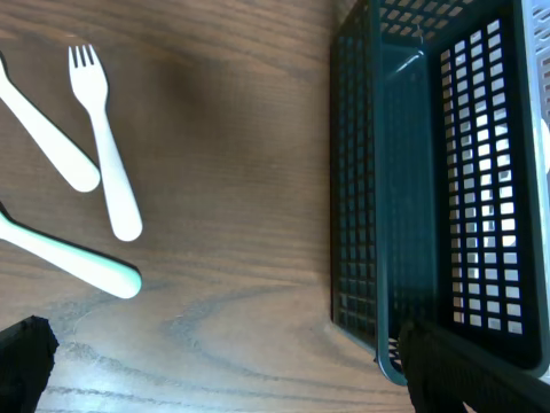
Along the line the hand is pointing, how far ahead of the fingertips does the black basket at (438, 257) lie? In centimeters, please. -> Approx. 20.3 centimeters
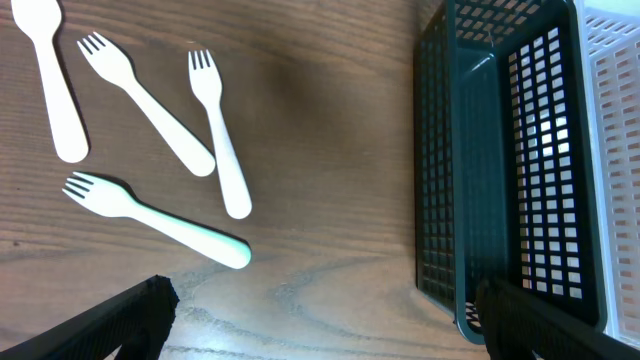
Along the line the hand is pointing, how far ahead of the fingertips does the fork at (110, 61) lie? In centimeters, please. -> Approx. 21.9 centimeters
